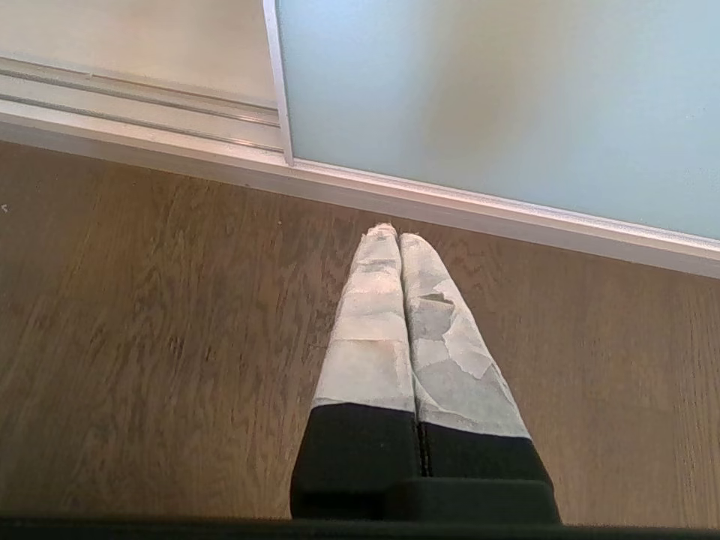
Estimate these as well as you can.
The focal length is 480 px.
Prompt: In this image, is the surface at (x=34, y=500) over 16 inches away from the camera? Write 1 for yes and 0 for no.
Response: 1

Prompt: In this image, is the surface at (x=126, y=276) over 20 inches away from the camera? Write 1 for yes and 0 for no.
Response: 1

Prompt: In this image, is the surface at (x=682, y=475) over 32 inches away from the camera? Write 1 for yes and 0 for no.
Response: 0

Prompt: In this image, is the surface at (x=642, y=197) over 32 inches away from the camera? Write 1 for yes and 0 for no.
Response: 0

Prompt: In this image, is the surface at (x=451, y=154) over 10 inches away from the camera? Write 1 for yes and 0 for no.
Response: 1

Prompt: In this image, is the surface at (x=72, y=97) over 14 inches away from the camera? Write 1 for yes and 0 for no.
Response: 1

